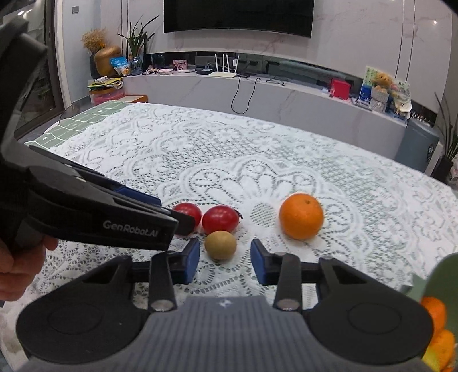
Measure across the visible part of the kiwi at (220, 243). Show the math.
Actual size ~ 2.7 cm
Edges: (220, 230), (220, 260)
Apparent size = 260 - 230 = 30 px
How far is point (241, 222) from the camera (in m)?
0.224
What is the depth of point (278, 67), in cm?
144.0
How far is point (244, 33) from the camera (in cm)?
130.9
